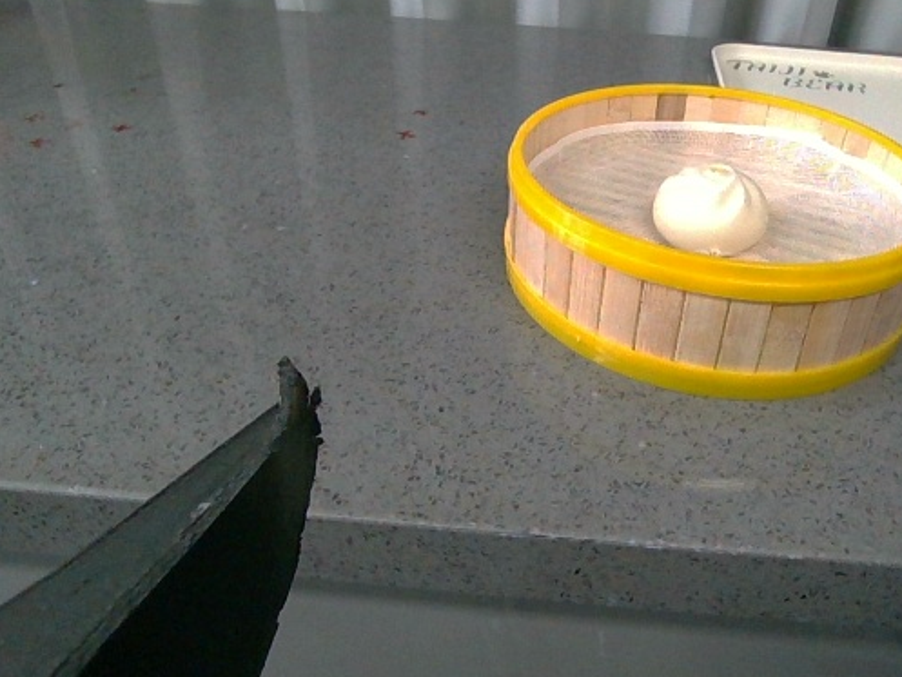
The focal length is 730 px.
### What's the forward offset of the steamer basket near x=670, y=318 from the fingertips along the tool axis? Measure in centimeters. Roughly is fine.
17 centimeters

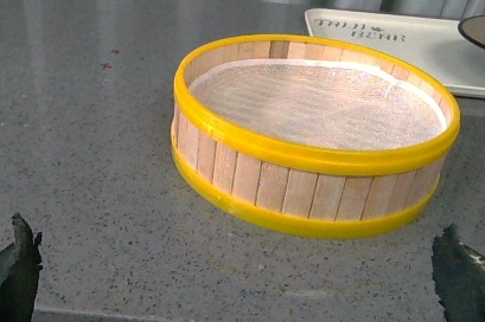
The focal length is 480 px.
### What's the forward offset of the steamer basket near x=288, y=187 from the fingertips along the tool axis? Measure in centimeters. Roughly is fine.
17 centimeters

